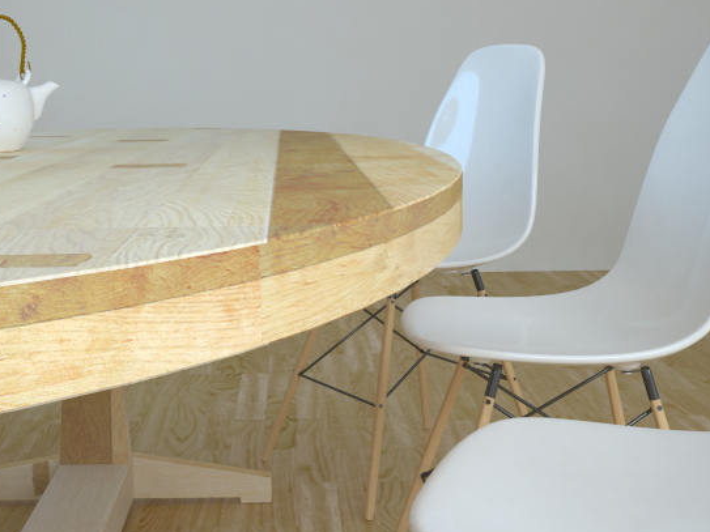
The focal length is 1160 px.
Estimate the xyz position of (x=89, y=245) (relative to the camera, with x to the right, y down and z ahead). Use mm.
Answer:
(-164, -13, 709)

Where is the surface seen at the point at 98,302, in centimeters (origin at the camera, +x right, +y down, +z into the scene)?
(-14, 2, 62)

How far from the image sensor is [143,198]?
999 mm

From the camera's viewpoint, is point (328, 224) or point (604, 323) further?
point (604, 323)

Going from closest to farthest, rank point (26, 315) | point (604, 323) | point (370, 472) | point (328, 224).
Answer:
point (26, 315), point (328, 224), point (604, 323), point (370, 472)

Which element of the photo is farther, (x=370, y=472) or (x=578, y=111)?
(x=578, y=111)

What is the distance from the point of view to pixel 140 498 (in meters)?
2.33

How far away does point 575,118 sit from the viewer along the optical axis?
4959mm

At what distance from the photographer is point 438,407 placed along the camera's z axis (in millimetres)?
2986

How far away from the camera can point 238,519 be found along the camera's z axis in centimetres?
223

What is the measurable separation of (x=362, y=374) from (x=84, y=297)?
8.91ft

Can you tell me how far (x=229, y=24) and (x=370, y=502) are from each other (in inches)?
119

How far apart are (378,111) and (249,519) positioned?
2916 millimetres

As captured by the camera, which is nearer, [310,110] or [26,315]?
[26,315]

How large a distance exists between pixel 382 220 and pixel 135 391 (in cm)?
236

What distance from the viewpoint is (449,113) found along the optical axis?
8.66ft

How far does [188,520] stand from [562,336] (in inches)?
34.3

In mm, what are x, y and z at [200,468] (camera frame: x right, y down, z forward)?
(-304, 396, 2294)

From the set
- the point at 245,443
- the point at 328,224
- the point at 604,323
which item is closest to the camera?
the point at 328,224

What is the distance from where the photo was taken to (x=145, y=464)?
229cm

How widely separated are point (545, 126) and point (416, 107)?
555 millimetres

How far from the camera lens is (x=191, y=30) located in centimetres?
480

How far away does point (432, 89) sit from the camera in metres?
4.90
